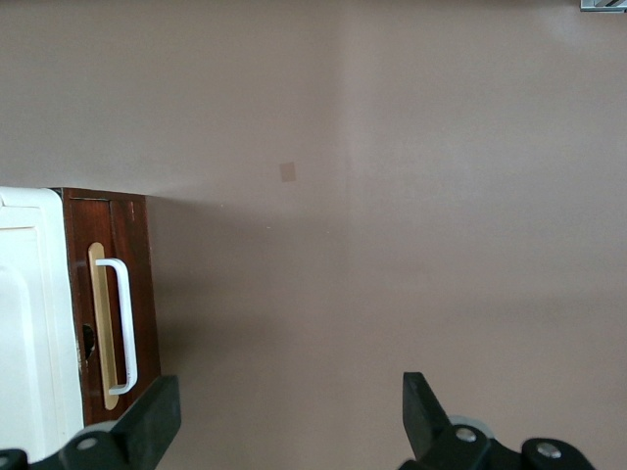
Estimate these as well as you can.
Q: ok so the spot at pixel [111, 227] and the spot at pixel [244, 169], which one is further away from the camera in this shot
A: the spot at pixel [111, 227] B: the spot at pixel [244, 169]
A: B
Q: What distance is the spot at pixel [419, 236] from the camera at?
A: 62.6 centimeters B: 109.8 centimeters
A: A
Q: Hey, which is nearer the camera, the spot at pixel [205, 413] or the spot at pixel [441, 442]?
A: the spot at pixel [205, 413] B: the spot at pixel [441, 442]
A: B
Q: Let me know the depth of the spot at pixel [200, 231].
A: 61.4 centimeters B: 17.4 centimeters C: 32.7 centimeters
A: A
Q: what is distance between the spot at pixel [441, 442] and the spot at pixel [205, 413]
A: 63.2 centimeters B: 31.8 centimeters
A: A
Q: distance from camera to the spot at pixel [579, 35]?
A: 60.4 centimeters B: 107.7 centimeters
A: A
